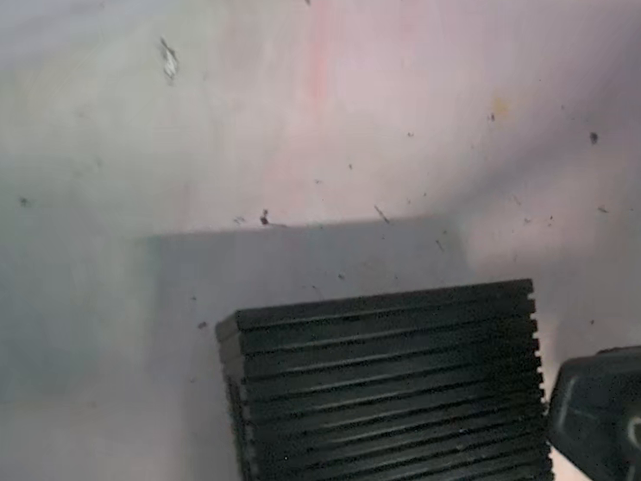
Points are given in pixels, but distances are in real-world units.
[request] How much distance lies between the spot at (386, 237) and the spot at (84, 178), point to point?
[reply] Measured point to point, the spot at (386, 237) and the spot at (84, 178) are 6.6 centimeters apart.
[request] How much distance lies between the spot at (569, 444) and the spot at (43, 395), point to point?
[reply] Measured point to point, the spot at (569, 444) and the spot at (43, 395) are 10.9 centimeters apart.
[request] How much distance lies between the spot at (24, 206) and the spot at (290, 66), point to point?
[reply] Measured point to point, the spot at (24, 206) and the spot at (290, 66) are 6.4 centimeters apart.
[request] Need the closer of the spot at (43, 395) and the spot at (543, 297) to the camera.
[reply] Of the two, the spot at (43, 395) and the spot at (543, 297), the one nearest the camera is the spot at (43, 395).
